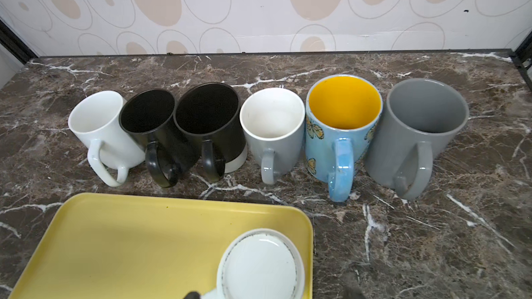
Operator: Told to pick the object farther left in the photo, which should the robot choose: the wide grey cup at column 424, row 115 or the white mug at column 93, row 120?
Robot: the white mug
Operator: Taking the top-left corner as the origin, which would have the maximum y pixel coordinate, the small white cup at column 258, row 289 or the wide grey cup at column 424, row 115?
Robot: the small white cup
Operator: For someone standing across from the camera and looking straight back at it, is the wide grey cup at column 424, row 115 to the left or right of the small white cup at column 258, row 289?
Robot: left
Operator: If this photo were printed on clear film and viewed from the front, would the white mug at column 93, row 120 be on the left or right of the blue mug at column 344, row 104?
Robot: left
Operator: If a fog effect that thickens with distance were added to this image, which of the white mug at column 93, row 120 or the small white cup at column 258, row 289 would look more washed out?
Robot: the white mug
